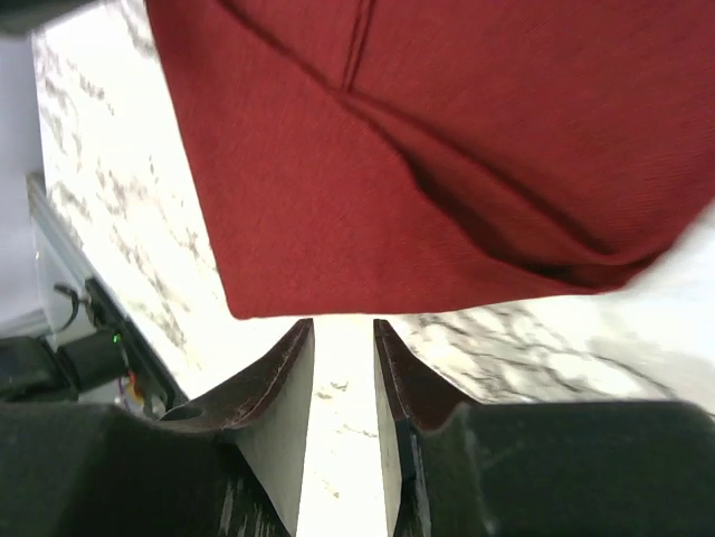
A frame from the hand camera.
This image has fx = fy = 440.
(1) Need the farther of the spot at (398, 276) and the spot at (32, 388) from the camera.
Solution: The spot at (32, 388).
(2) Need the farther of the spot at (420, 267) and the spot at (200, 125) from the camera.
Solution: The spot at (200, 125).
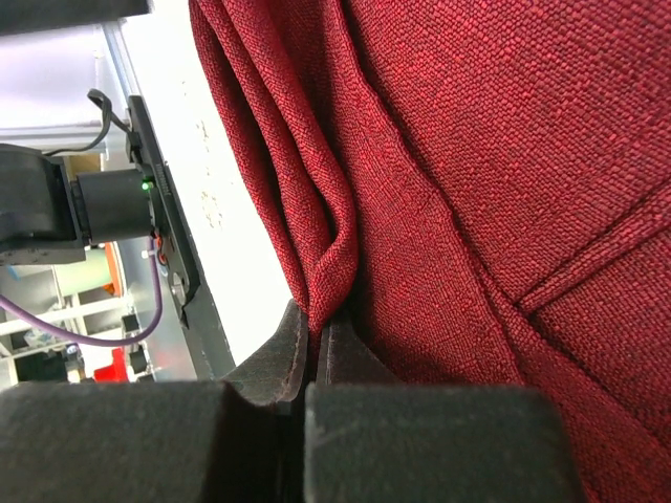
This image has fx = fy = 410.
(3) Need the farther of the spot at (108, 233) and the spot at (219, 23) from the camera.
Solution: The spot at (108, 233).
(4) Need the farther of the spot at (328, 33) and the spot at (591, 84) from the camera.
Solution: The spot at (328, 33).
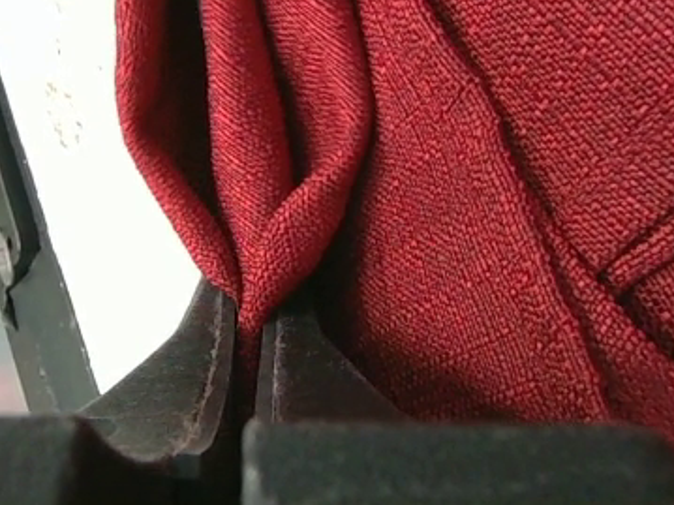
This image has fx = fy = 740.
(5) Need the farther of the spot at (327, 331) and the spot at (391, 156) from the camera.
Solution: The spot at (327, 331).
(6) Need the farther of the spot at (30, 218) and the spot at (323, 342) from the camera.
Solution: The spot at (30, 218).
